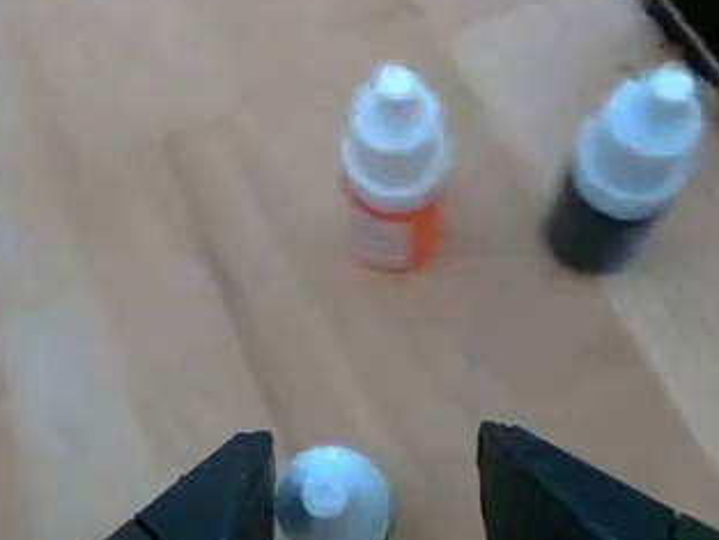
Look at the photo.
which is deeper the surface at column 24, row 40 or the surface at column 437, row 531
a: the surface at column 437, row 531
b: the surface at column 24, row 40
b
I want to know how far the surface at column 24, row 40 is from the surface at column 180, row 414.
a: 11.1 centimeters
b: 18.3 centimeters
a
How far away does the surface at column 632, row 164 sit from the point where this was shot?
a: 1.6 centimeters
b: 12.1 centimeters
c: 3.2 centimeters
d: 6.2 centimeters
b
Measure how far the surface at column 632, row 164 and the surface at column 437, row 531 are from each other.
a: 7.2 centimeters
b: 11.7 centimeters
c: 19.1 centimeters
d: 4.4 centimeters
a
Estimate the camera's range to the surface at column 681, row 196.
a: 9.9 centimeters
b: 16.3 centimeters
b
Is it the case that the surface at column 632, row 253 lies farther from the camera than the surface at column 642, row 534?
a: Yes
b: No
a
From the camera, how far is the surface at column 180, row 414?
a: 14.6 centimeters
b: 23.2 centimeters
a
